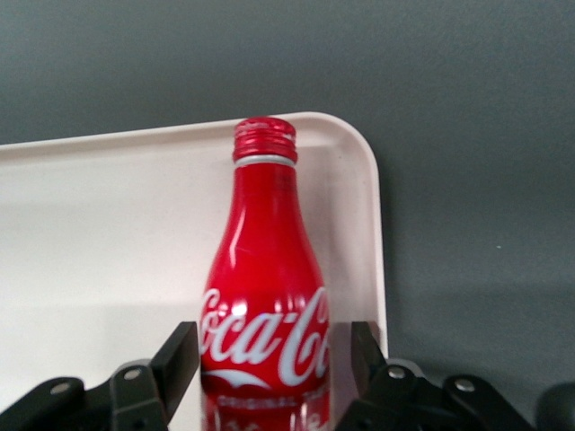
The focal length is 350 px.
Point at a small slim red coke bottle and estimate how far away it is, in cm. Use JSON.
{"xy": [264, 349], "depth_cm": 12.5}
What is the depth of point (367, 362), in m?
0.109
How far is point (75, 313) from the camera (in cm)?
19.6
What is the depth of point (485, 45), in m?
0.181
